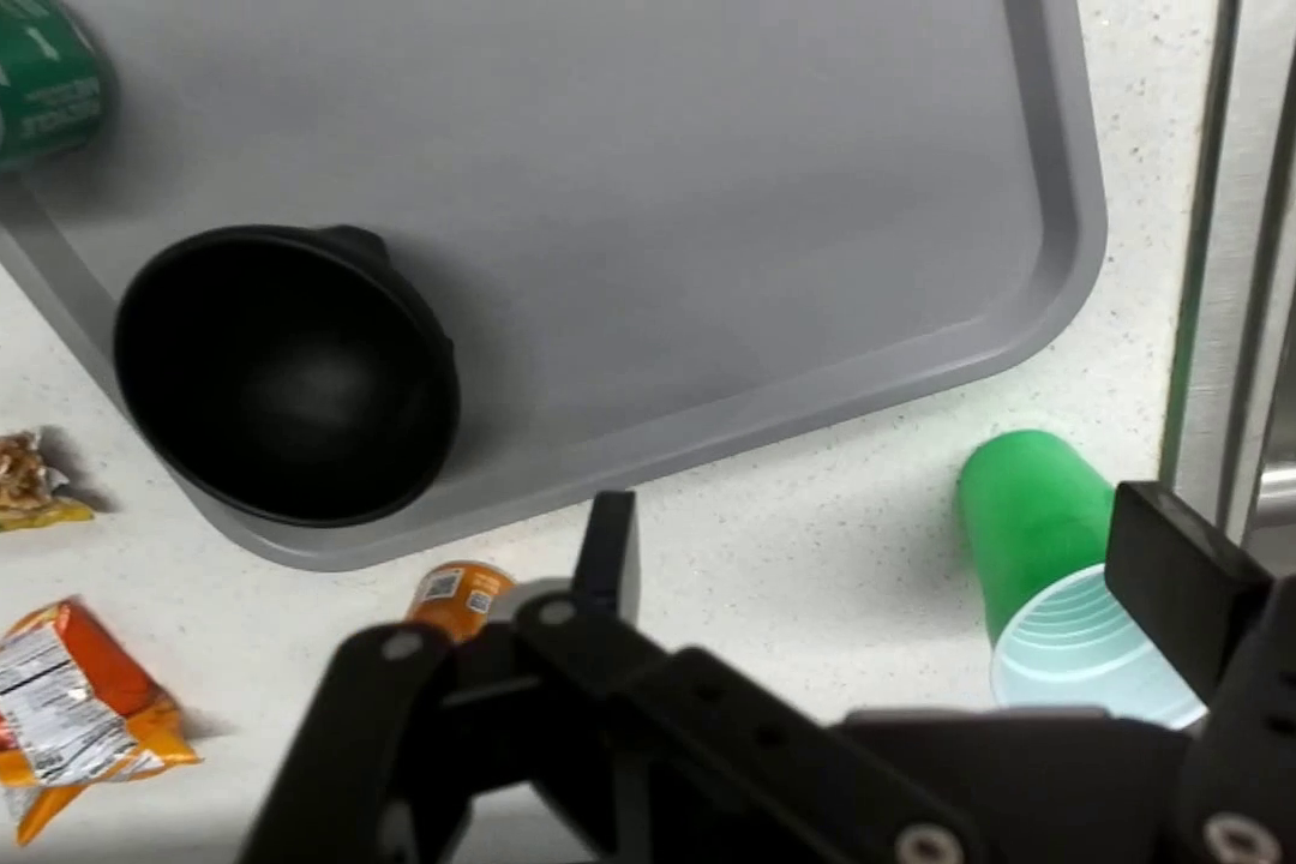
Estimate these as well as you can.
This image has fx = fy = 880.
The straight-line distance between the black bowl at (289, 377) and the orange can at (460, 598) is 12.7cm.
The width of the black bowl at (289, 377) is 12.2cm.
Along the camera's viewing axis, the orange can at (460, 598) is 41.6cm out.
